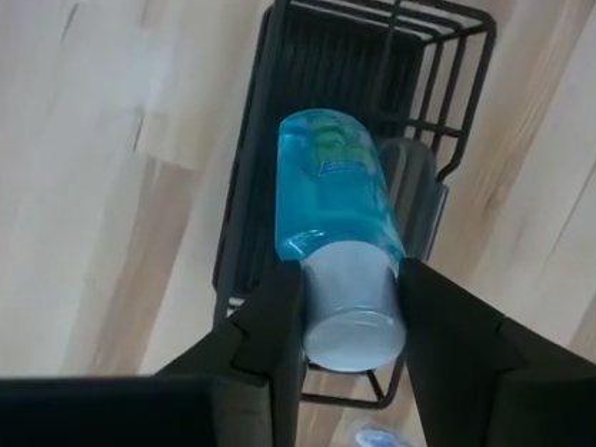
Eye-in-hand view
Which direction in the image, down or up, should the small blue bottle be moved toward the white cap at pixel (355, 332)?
down
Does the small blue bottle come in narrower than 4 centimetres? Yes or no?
Yes.
